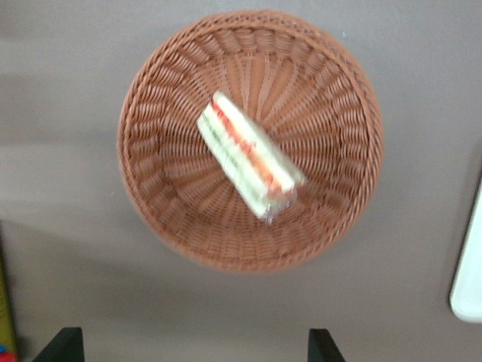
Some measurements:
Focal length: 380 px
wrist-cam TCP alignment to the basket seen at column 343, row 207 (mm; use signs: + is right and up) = [+150, +9]
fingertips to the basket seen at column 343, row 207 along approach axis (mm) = 291
